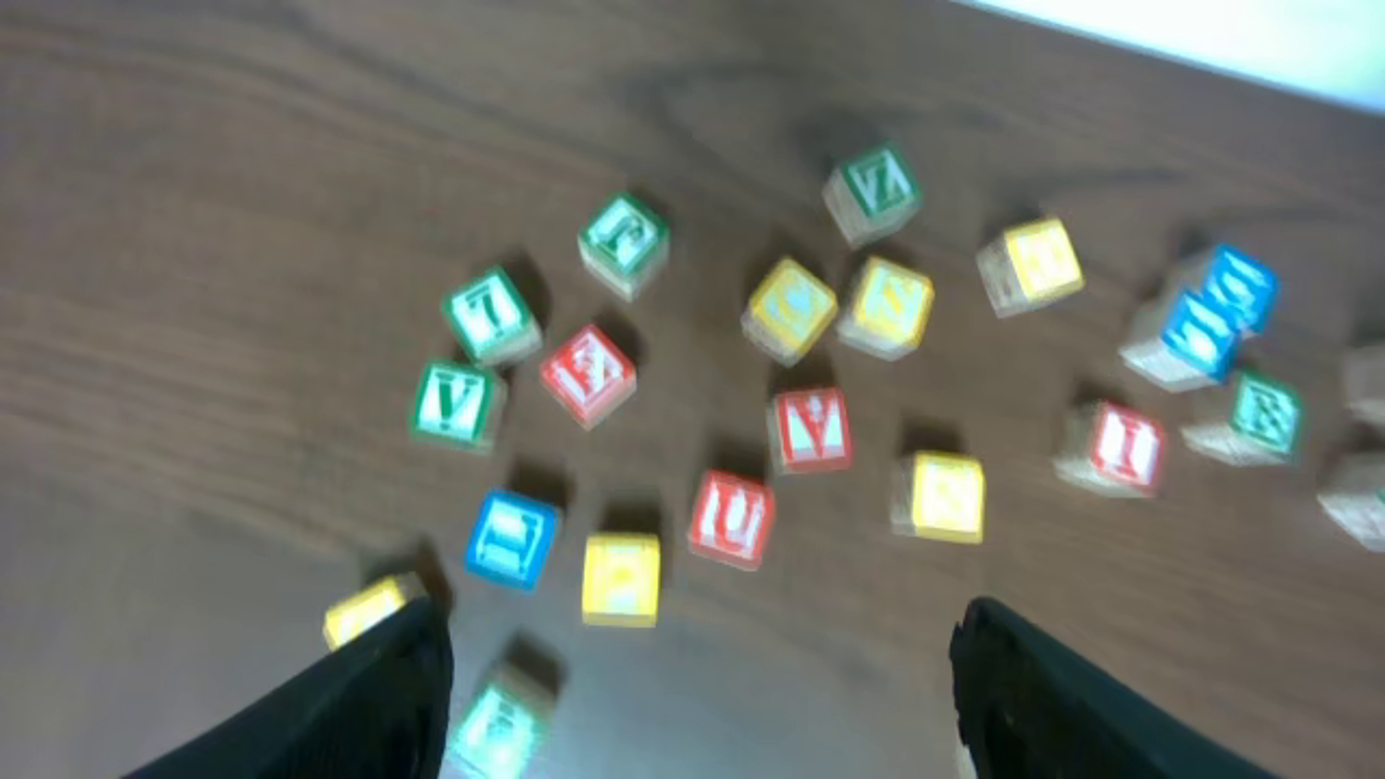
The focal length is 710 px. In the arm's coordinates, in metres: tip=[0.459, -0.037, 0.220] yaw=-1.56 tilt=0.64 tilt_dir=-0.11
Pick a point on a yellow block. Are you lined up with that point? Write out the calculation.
Yellow block: pixel (622, 555)
Spot straight below the gripper: (650, 559)
Offset right in the image: about -0.012 m
Offset up in the image: about 0.002 m
Image right, in the arm's axes = (cos(yaw), sin(yaw)) = (cos(-1.56), sin(-1.56)) = (0.011, -1.000)
Image up, in the arm's axes = (-sin(yaw), cos(yaw)) = (1.000, 0.011)
Move = offset right * image right + offset up * image up = -0.012 * (0.011, -1.000) + 0.002 * (1.000, 0.011) = (0.002, 0.012) m
Target = tip + move = (0.459, -0.037) + (0.002, 0.012) = (0.461, -0.025) m
Length of the move = sqrt(0.002^2 + 0.012^2) = 0.012 m
Lined up (within 0.02 m)? 0.012 < 0.02, so yes
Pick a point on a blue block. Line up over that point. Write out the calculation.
Blue block: pixel (516, 522)
Spot straight below the gripper: (650, 559)
Offset right in the image: about -0.055 m
Offset up in the image: about 0.015 m
Image right, in the arm's axes = (cos(yaw), sin(yaw)) = (cos(-1.56), sin(-1.56)) = (0.011, -1.000)
Image up, in the arm's axes = (-sin(yaw), cos(yaw)) = (1.000, 0.011)
Move = offset right * image right + offset up * image up = -0.055 * (0.011, -1.000) + 0.015 * (1.000, 0.011) = (0.014, 0.055) m
Target = tip + move = (0.459, -0.037) + (0.014, 0.055) = (0.473, 0.018) m
Length of the move = sqrt(0.014^2 + 0.055^2) = 0.057 m
Already lined up (within 0.02 m)? 0.057 >= 0.02, so no
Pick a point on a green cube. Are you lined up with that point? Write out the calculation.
Green cube: pixel (622, 241)
Spot straight below the gripper: (650, 559)
Offset right in the image: about -0.016 m
Offset up in the image: about 0.136 m
Image right, in the arm's axes = (cos(yaw), sin(yaw)) = (cos(-1.56), sin(-1.56)) = (0.011, -1.000)
Image up, in the arm's axes = (-sin(yaw), cos(yaw)) = (1.000, 0.011)
Move = offset right * image right + offset up * image up = -0.016 * (0.011, -1.000) + 0.136 * (1.000, 0.011) = (0.136, 0.017) m
Target = tip + move = (0.459, -0.037) + (0.136, 0.017) = (0.595, -0.020) m
Length of the move = sqrt(0.136^2 + 0.017^2) = 0.137 m
Lined up (within 0.02 m)? 0.137 >= 0.02, so no
